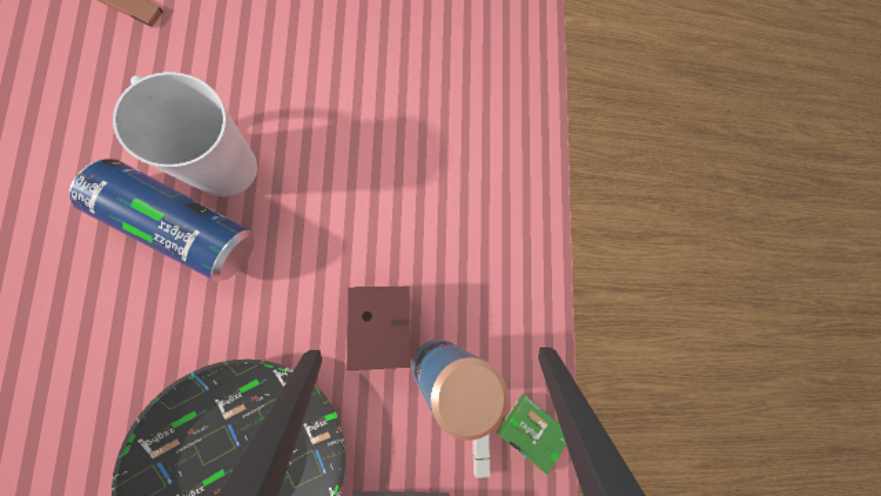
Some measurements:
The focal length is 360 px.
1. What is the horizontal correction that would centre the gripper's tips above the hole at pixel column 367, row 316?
Around 2.2 cm.
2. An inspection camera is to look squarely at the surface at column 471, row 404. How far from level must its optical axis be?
Around 90 deg.
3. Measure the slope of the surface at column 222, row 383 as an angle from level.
Around 29 deg.
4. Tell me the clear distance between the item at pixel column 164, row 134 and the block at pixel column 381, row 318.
Around 14.1 cm.
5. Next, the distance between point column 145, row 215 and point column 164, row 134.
Around 7.3 cm.
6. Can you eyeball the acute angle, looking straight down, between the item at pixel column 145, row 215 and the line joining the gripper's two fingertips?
Around 29 deg.
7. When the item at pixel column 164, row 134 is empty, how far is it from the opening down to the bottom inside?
Around 9.6 cm.
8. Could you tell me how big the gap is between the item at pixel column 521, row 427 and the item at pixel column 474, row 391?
Around 6.3 cm.
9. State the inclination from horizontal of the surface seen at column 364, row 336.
Around 0 deg.
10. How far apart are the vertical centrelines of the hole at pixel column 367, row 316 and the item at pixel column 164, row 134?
Around 20.5 cm.
